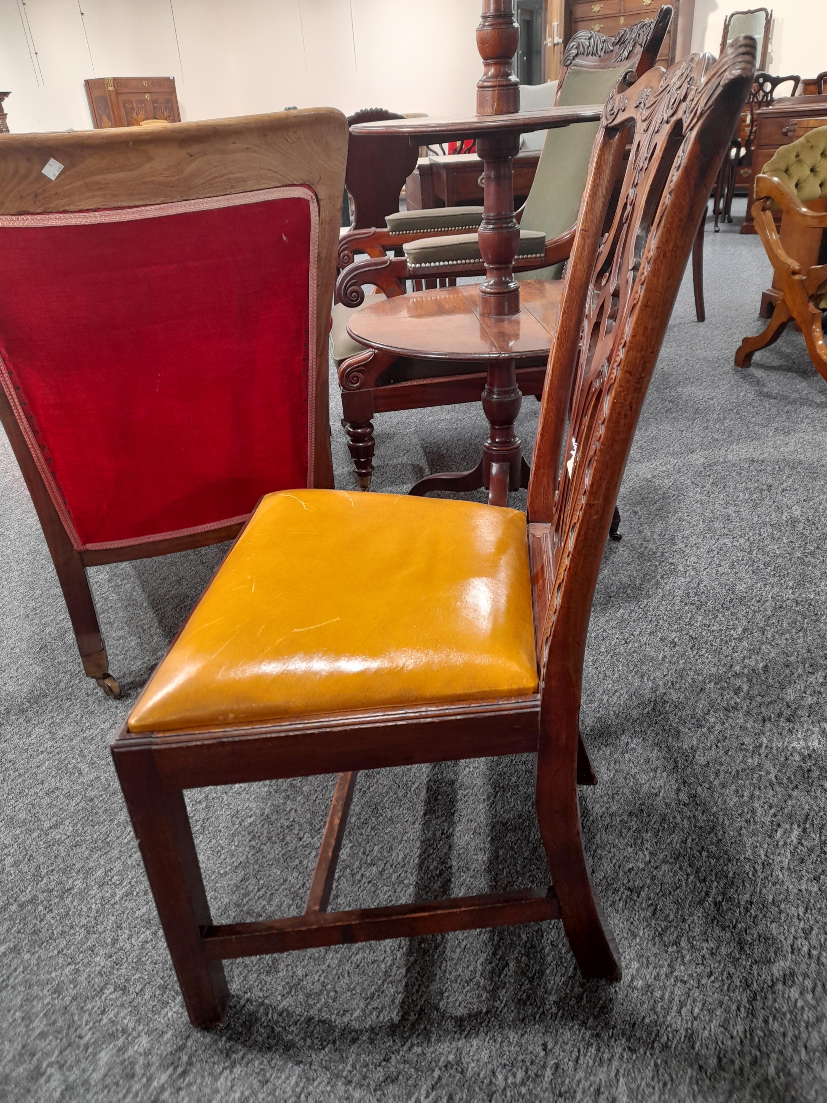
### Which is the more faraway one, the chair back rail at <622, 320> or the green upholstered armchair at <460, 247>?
The green upholstered armchair.

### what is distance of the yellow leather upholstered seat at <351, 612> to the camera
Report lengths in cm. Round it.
About 85 cm.

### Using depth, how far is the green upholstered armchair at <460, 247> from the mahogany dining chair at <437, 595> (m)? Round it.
About 1.16 m.

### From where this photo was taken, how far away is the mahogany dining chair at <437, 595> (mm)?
About 872 mm.

